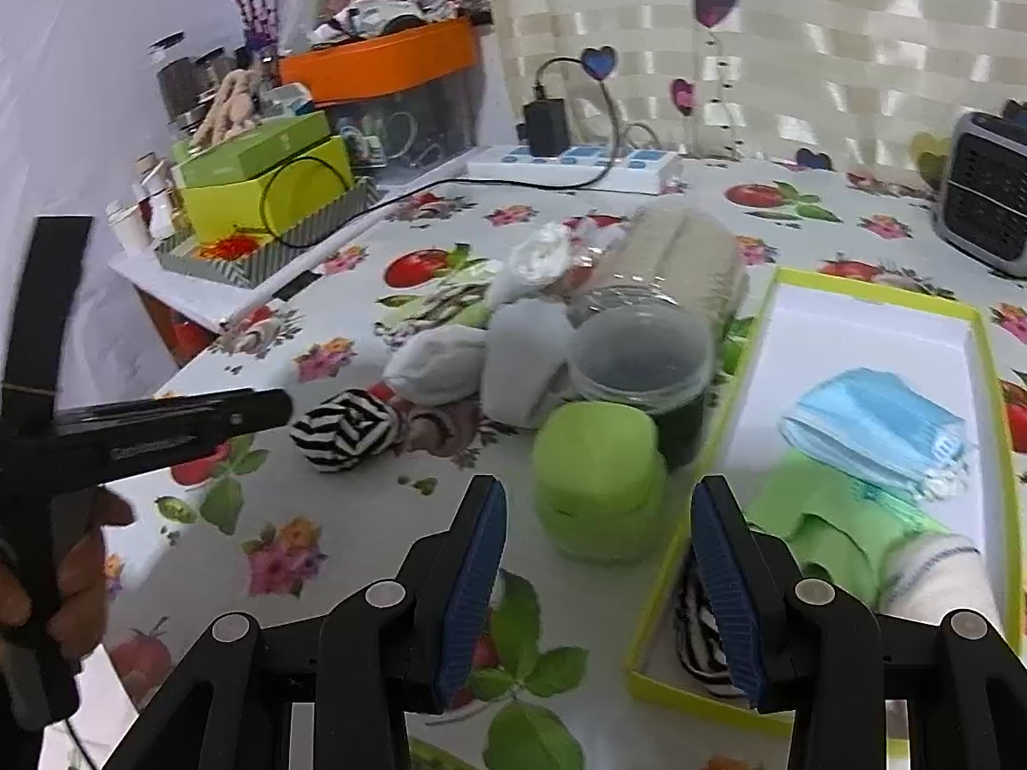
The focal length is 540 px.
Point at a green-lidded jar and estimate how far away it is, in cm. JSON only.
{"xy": [599, 469], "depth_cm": 20.3}
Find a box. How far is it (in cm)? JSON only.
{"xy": [280, 197], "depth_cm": 54.1}
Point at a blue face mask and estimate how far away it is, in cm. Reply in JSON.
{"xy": [865, 425], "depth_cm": 23.4}
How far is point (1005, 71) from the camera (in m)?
0.380
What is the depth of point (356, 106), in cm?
64.7
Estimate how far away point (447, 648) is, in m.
0.071
